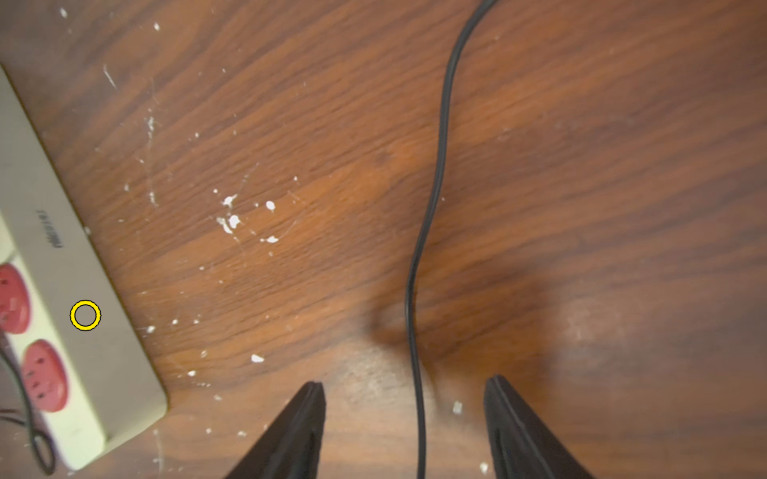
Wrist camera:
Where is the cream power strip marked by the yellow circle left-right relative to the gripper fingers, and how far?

Left by 17.9 centimetres.

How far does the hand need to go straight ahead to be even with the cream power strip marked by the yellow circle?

5.5 centimetres.

